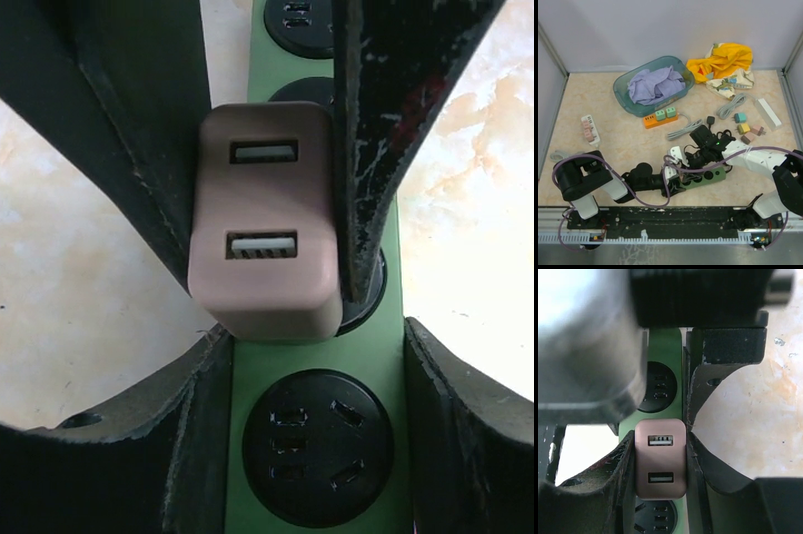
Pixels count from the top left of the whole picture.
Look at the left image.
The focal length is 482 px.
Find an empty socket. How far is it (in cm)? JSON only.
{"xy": [314, 445], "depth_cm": 11.4}
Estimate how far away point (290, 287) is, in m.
0.080
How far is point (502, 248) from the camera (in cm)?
18.6
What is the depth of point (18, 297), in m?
0.162
